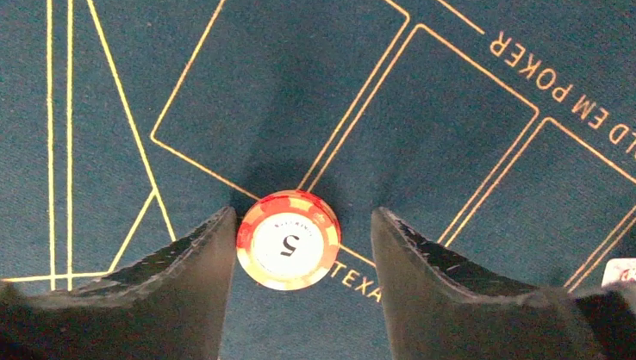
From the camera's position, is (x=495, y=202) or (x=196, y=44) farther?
(x=495, y=202)

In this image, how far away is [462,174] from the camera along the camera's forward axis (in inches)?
5.95

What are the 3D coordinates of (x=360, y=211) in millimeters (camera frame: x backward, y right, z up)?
(-153, 17, -13)

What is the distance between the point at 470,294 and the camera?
0.067 meters

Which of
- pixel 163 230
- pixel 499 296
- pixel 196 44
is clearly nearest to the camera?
pixel 499 296

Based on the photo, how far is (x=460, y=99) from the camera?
142 mm

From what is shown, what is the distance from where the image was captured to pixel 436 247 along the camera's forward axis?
101 mm

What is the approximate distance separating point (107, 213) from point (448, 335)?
0.135m

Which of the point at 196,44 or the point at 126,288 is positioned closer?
the point at 126,288

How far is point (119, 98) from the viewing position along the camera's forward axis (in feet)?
0.439

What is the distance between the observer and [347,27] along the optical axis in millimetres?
132

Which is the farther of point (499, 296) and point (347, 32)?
point (347, 32)

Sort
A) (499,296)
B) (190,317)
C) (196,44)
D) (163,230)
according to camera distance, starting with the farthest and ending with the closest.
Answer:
(163,230)
(196,44)
(190,317)
(499,296)

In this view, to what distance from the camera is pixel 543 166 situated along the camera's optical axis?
0.152 metres

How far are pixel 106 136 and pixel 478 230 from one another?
0.507ft

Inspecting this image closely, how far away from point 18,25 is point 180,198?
0.272 feet

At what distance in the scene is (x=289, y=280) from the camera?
0.145 metres

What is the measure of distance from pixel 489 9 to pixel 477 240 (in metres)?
0.092

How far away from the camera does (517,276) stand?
0.167 metres

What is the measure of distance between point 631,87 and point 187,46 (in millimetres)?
168

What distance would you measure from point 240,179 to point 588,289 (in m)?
0.162

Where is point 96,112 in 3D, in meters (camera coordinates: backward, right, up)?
(-0.135, -0.083, 0.025)

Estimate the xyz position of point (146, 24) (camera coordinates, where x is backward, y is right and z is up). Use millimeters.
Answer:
(-127, -61, 55)
